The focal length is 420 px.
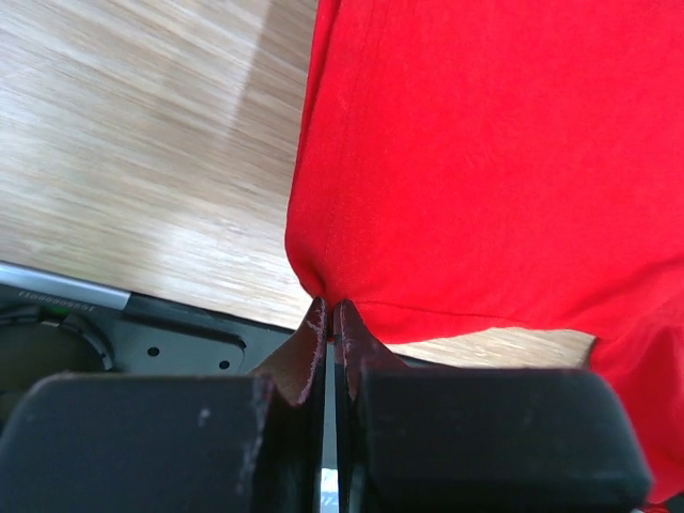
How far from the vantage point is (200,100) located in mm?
197

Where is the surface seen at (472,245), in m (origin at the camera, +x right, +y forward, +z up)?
(0.081, 0.262, 0.008)

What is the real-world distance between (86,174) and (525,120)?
8.91 inches

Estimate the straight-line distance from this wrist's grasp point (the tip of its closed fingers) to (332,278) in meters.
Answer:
0.10

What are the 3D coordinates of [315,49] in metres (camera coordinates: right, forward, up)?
(-0.012, 0.191, 0.096)

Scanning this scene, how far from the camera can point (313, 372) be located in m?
0.09

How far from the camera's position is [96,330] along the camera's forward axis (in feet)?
0.70

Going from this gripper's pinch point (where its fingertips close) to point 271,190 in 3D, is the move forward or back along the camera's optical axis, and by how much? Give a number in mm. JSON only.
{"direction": "forward", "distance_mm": 75}

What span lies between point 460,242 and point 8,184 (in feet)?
0.77

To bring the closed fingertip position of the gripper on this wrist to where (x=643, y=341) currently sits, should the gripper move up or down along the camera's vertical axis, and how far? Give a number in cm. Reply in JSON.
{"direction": "down", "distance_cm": 5.3}

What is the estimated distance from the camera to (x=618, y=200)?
0.896ft

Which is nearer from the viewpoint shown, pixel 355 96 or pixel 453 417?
pixel 453 417

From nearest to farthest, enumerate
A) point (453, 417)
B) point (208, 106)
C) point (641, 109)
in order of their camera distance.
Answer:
point (453, 417), point (208, 106), point (641, 109)

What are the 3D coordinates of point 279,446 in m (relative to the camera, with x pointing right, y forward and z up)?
(-0.007, 0.046, -0.021)

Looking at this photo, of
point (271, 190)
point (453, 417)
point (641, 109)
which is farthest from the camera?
point (641, 109)

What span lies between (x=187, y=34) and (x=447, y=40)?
12.0 centimetres

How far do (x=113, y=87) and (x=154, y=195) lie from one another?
5.1 cm

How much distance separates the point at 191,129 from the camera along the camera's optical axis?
20.1cm

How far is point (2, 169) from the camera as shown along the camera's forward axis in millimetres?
183

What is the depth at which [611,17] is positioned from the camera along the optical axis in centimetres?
21.5

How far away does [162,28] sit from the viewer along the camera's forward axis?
7.13 inches

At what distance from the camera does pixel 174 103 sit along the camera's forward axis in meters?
0.19

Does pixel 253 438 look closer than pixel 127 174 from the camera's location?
Yes

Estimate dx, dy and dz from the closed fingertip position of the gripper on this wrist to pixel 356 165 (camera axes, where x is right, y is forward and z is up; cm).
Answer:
(1.0, 7.3, 6.8)

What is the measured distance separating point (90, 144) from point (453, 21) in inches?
7.01

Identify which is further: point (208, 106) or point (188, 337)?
point (188, 337)

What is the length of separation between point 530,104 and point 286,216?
14.6cm
